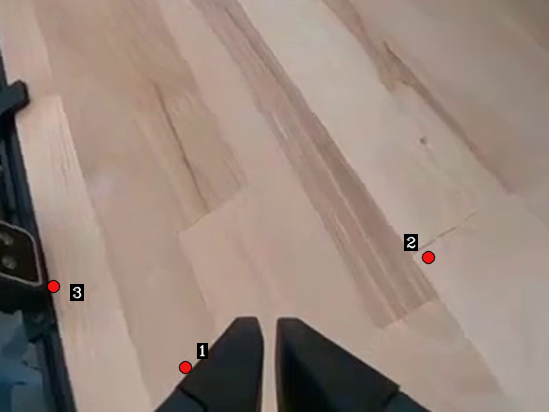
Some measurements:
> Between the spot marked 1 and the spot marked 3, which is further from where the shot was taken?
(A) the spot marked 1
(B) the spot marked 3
B
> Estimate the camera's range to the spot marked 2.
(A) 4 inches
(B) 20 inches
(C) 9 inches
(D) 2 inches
C
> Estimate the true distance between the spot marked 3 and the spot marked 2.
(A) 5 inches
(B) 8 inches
B
